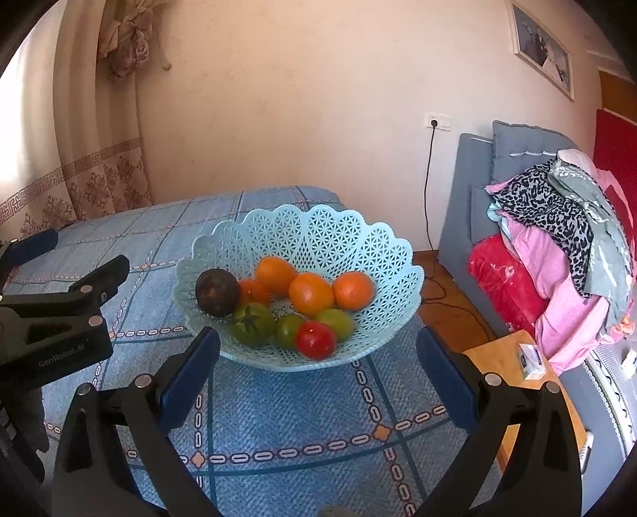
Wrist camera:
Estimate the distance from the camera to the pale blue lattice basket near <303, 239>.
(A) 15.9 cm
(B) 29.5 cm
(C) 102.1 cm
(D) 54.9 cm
(B) 29.5 cm
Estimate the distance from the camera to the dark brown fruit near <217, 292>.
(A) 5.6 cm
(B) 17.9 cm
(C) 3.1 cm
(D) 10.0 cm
(B) 17.9 cm
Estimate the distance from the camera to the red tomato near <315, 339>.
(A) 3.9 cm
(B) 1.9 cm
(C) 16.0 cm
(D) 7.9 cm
(C) 16.0 cm
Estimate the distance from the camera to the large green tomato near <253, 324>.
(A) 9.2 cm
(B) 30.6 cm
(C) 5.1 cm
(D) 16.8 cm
(D) 16.8 cm
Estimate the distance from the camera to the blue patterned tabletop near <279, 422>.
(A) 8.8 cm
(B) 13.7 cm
(B) 13.7 cm
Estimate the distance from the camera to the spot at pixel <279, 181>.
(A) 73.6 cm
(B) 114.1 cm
(B) 114.1 cm
